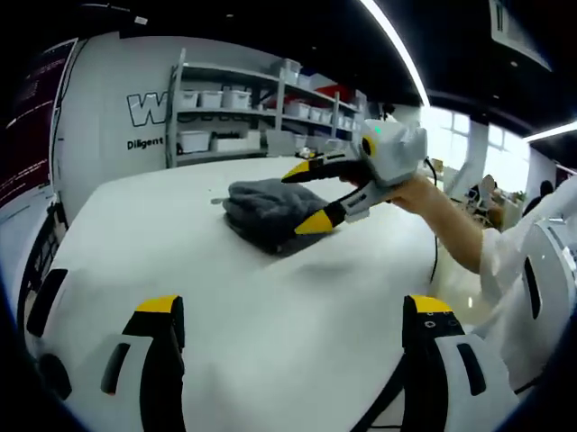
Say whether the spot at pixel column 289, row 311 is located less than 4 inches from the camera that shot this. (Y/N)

N

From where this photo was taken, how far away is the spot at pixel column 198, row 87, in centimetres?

206.3 centimetres

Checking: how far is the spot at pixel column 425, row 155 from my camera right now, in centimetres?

17.6 centimetres

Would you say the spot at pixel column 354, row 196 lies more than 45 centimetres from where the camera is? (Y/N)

N

